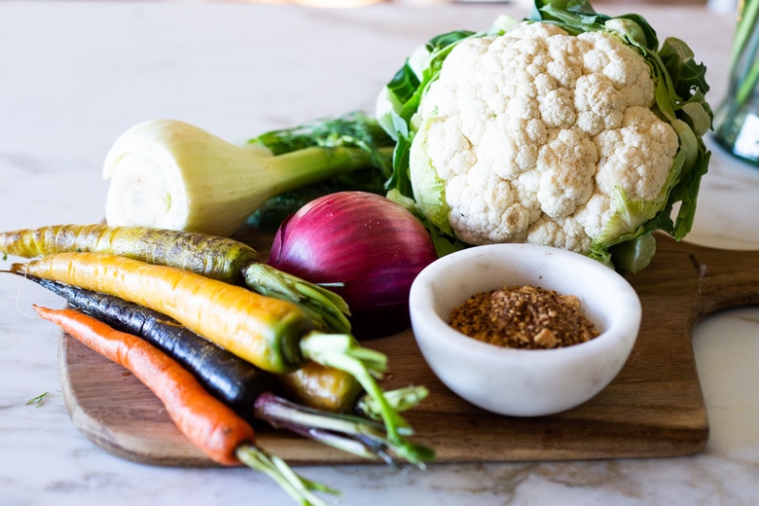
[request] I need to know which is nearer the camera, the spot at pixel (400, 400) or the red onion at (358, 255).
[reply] the spot at pixel (400, 400)
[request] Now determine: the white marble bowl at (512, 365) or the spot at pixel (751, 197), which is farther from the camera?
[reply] the spot at pixel (751, 197)
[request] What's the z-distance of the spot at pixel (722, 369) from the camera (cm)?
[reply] about 60 cm
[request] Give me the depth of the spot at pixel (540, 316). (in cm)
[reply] about 54 cm
